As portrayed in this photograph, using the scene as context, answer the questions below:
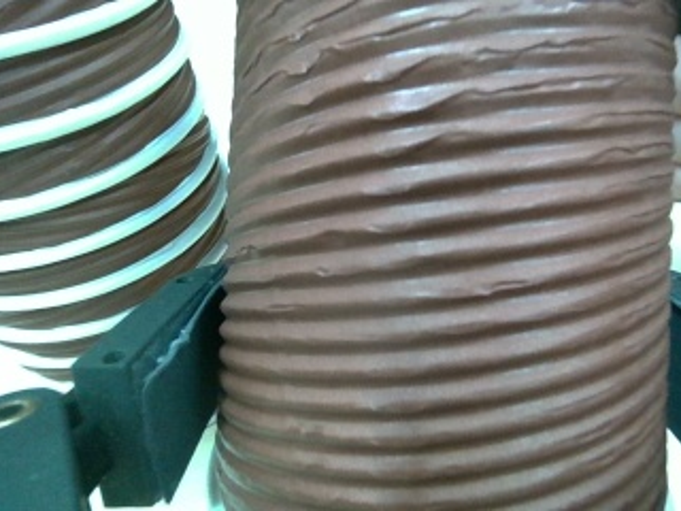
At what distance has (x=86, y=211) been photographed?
112mm

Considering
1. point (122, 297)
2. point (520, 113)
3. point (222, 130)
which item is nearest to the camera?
point (520, 113)

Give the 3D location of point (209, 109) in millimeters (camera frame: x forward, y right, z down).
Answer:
(367, -100, -113)

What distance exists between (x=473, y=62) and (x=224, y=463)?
2.77 inches

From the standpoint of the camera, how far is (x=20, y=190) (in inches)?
4.03

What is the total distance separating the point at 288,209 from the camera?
6.5 centimetres

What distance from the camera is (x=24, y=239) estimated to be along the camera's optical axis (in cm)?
11.0

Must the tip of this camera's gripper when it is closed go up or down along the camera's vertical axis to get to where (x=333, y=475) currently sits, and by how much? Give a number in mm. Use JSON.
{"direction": "down", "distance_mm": 21}

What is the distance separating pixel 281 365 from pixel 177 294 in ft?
0.093

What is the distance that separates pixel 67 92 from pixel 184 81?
1.32 inches

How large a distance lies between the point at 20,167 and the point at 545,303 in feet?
0.341

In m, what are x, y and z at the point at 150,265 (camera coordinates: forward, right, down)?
(0.128, -0.051, 0.003)

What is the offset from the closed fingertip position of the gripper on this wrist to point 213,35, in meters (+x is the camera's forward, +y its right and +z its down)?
(0.363, -0.146, -0.229)

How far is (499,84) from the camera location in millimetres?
54

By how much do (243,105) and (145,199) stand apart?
0.057 metres

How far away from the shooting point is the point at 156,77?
11.1 cm

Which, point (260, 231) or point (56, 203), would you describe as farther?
point (56, 203)

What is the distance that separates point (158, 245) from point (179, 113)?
0.035m

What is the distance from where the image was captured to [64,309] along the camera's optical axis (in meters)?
0.125

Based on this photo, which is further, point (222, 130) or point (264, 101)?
point (222, 130)

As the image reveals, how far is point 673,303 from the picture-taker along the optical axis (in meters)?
0.067

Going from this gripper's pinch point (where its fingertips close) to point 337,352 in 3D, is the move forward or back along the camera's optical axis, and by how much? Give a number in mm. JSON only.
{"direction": "back", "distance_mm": 52}

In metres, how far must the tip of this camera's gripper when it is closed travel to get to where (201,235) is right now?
0.067

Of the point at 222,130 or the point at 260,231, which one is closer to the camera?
the point at 260,231

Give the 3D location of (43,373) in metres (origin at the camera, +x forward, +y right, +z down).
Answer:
(0.141, -0.085, 0.034)

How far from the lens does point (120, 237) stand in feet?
0.387

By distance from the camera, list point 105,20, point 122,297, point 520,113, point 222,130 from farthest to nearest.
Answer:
point 222,130 > point 122,297 > point 105,20 > point 520,113
